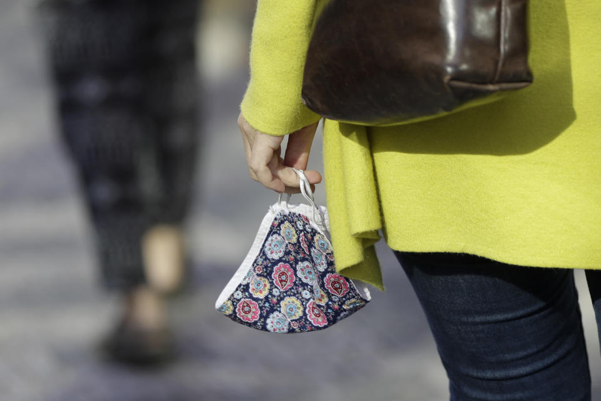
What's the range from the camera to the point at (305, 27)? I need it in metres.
roughly 0.971 metres
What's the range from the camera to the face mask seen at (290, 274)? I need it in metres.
roughly 1.088 metres
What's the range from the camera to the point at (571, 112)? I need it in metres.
roughly 0.913 metres
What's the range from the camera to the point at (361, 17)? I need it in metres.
roughly 0.894 metres
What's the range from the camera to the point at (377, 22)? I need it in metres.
roughly 0.885 metres
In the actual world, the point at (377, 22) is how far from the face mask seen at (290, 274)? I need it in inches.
roughly 11.1 inches
